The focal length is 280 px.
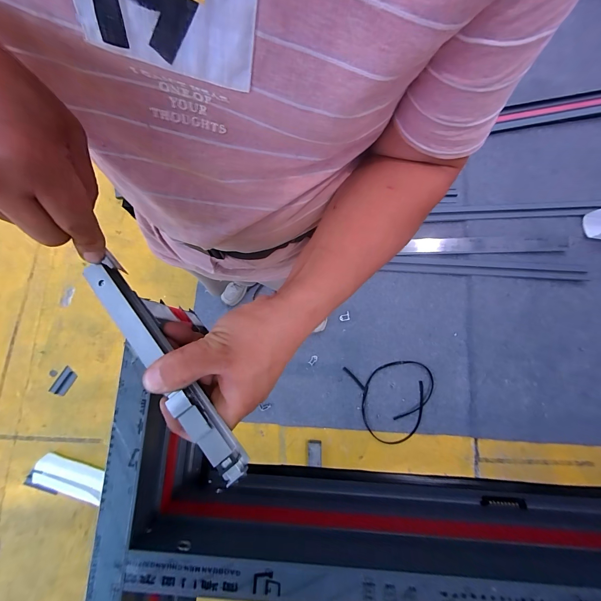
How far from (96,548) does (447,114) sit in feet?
1.334

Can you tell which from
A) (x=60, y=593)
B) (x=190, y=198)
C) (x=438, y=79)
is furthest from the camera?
(x=60, y=593)

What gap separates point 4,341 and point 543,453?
8.161 feet

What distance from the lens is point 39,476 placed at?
45.96 inches

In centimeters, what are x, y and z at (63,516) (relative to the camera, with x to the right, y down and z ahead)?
(-98.1, 89.5, 116.0)

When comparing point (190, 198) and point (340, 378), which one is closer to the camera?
point (190, 198)

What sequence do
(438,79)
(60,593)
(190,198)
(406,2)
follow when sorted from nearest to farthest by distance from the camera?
(406,2), (438,79), (190,198), (60,593)

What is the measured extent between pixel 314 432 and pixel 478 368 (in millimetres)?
792

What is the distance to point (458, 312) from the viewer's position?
129.3 centimetres

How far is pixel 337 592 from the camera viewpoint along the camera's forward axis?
0.617 feet

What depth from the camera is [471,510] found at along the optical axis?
0.289 meters

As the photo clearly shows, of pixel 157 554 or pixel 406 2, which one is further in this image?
pixel 157 554

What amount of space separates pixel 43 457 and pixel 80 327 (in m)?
0.564

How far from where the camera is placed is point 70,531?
118.0cm

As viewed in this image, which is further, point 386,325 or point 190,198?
point 386,325

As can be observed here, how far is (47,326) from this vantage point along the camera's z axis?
136.2 centimetres

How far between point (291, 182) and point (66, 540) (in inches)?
68.73

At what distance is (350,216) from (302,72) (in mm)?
113

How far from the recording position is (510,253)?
4.369 feet

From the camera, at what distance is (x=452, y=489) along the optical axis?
0.314m

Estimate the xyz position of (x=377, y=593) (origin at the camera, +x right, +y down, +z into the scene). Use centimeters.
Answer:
(5.3, 20.0, 18.8)

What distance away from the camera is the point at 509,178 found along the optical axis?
1.364m

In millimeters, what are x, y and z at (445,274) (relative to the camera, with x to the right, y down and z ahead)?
(697, -123, 1335)
